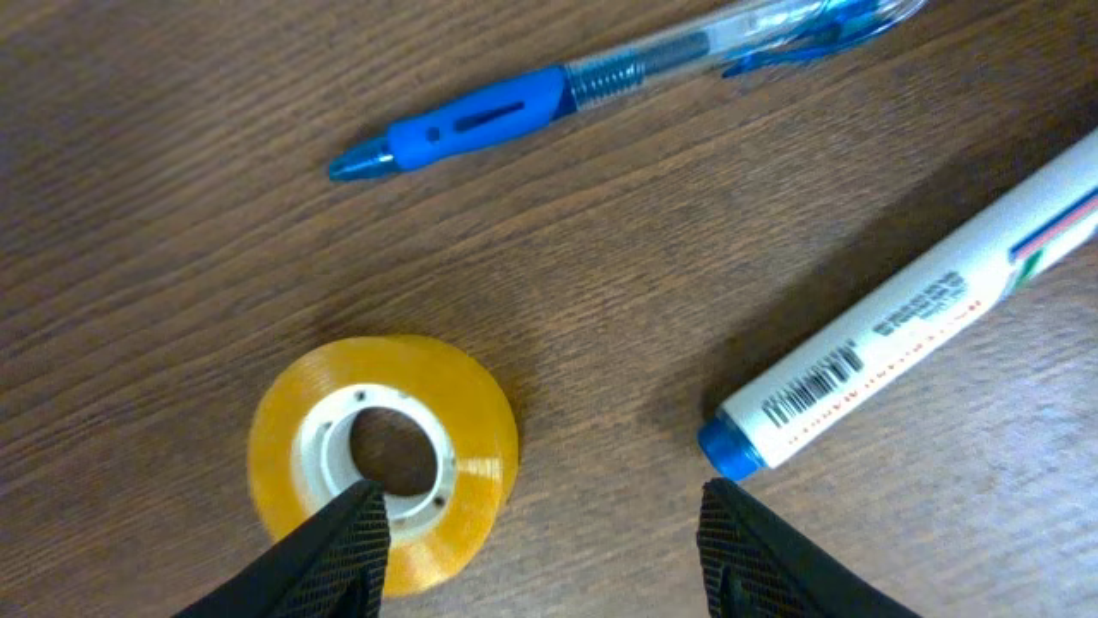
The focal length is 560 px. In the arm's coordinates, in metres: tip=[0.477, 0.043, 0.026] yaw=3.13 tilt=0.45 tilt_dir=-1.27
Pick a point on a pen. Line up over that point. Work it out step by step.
Pen: pixel (760, 33)
Where the gripper would land: (568, 449)
Error right in the image ≈ 0.040 m
Error up in the image ≈ 0.090 m
Image right, in the arm's axes = (cos(yaw), sin(yaw)) = (cos(3.13), sin(3.13)) = (-1.000, 0.012)
Image up, in the arm's axes = (-sin(yaw), cos(yaw)) = (-0.012, -1.000)
Move = error right × image right + error up × image up = 0.040 × (-1.000, 0.012) + 0.090 × (-0.012, -1.000) = (-0.041, -0.090) m
Target = tip + move = (0.477, 0.043) + (-0.041, -0.090) = (0.436, -0.047) m
Length of the move = √((-0.041)² + (-0.090)²) = 0.099 m
Already lined up (within 0.02 m)? 0.099 ≥ 0.02, so no
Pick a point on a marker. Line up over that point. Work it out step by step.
Marker: pixel (1038, 224)
Where the gripper would land: (568, 449)
Error right in the image ≈ 0.088 m
Error up in the image ≈ 0.051 m
Image right, in the arm's axes = (cos(yaw), sin(yaw)) = (cos(3.13), sin(3.13)) = (-1.000, 0.012)
Image up, in the arm's axes = (-sin(yaw), cos(yaw)) = (-0.012, -1.000)
Move = error right × image right + error up × image up = 0.088 × (-1.000, 0.012) + 0.051 × (-0.012, -1.000) = (-0.089, -0.050) m
Target = tip + move = (0.477, 0.043) + (-0.089, -0.050) = (0.388, -0.007) m
Length of the move = √((-0.089)² + (-0.050)²) = 0.102 m
Already lined up (within 0.02 m)? 0.102 ≥ 0.02, so no
